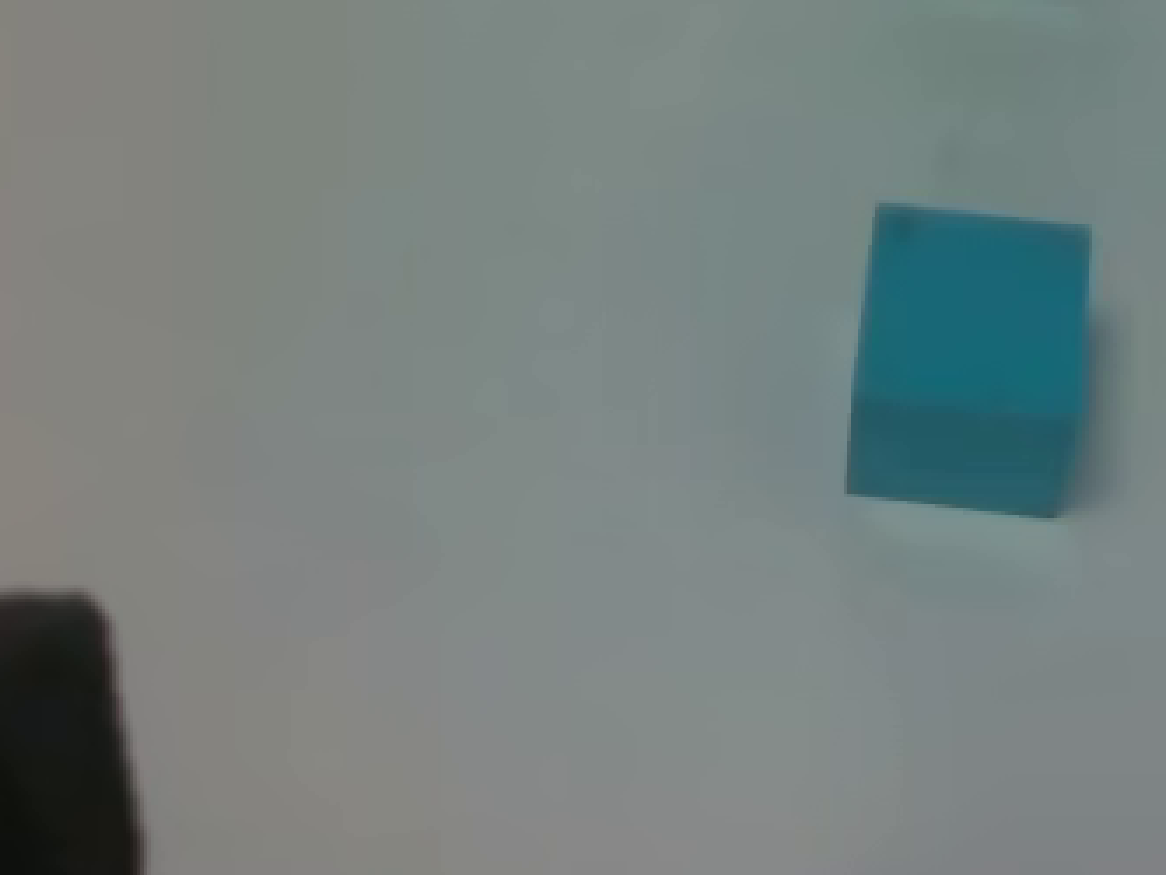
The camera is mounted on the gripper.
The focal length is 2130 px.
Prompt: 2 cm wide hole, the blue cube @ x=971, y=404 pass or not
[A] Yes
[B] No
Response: [B]

